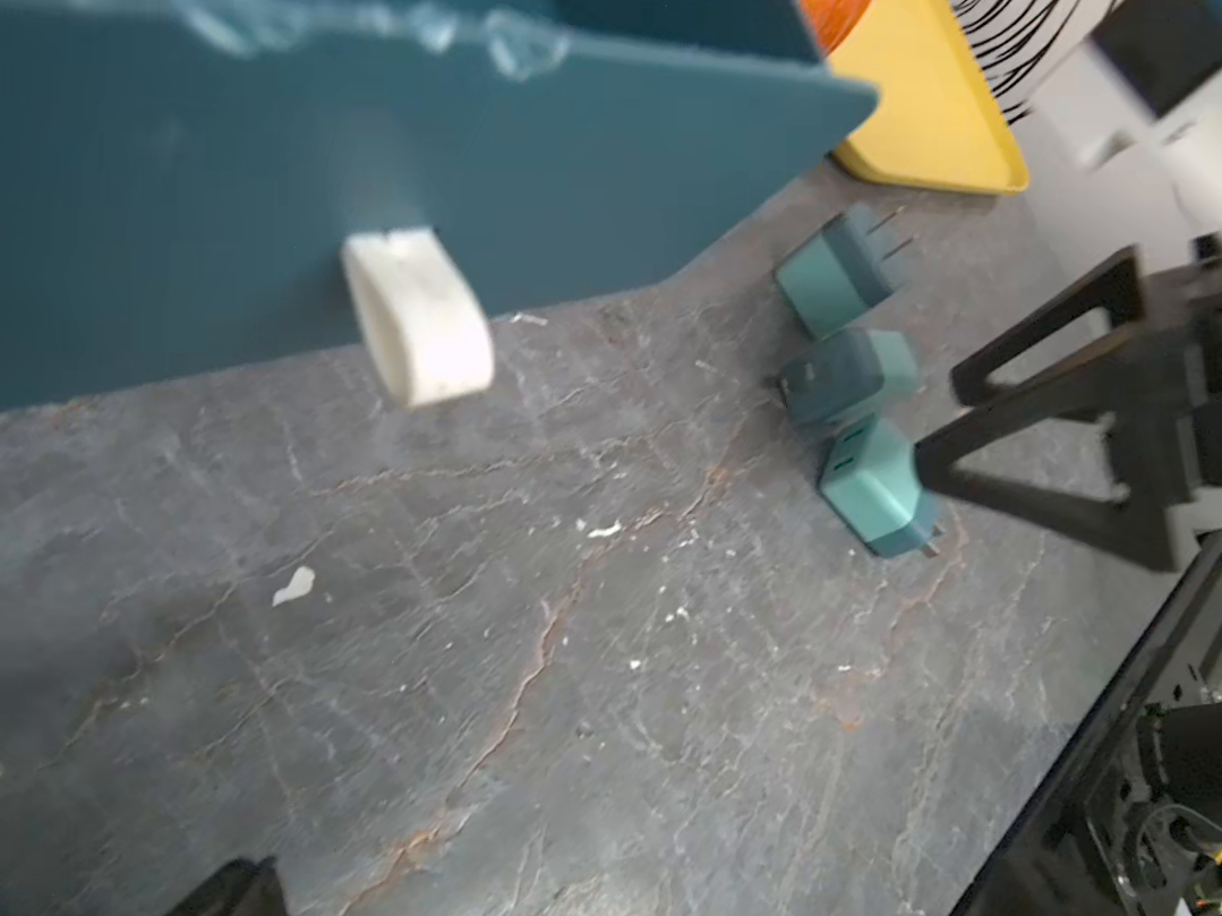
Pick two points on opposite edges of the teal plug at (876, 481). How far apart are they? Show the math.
Physical span ≈ 5.7 cm
Edges: (838, 437), (931, 543)
Span in the image = √((931 - 838)² + (543 - 437)²) = 141 px
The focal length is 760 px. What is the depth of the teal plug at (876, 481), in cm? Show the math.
Depth = focal length × physical span / span in the image = 760 × 5.7 / 141 = 30.7 cm
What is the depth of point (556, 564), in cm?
23.8
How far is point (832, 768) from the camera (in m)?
0.28
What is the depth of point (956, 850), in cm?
30.2
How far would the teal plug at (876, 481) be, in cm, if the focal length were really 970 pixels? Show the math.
Depth = focal length × physical span / span in the image = 970 × 5.7 / 141 = 39.2 cm
